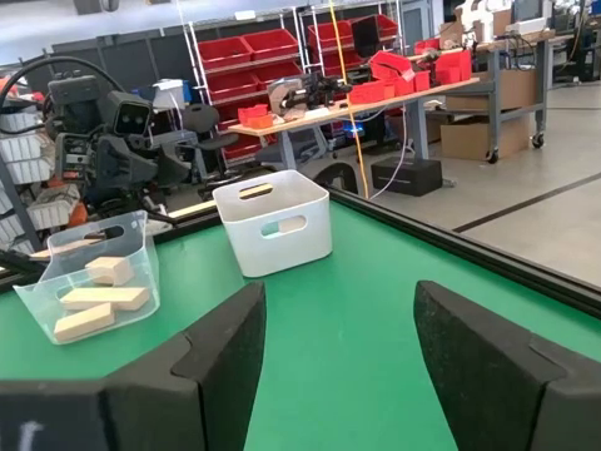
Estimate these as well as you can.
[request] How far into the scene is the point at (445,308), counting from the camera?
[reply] 8.6 cm
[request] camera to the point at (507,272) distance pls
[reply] 40.1 cm
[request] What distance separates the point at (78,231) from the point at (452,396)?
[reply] 60.5 cm
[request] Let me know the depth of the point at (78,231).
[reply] 57.6 cm
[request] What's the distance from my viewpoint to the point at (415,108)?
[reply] 305.0 cm
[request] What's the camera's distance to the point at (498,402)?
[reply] 6.7 cm
